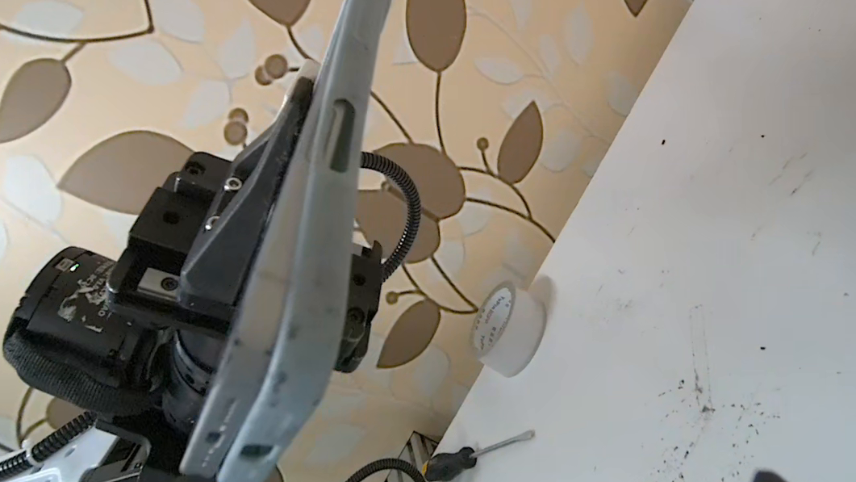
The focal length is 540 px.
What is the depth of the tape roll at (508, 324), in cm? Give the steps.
Physical size: about 9.0 cm
Edge pixels: (488, 365), (527, 291)
Size in pixels = sqrt((527 - 488)^2 + (365 - 291)^2) = 84 px
Distance from the camera = focal length * physical size / size in pixels = 540 * 9.0 / 84 = 57.9 cm
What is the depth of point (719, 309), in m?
0.417
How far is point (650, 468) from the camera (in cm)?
39.3
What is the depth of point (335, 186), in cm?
11.1
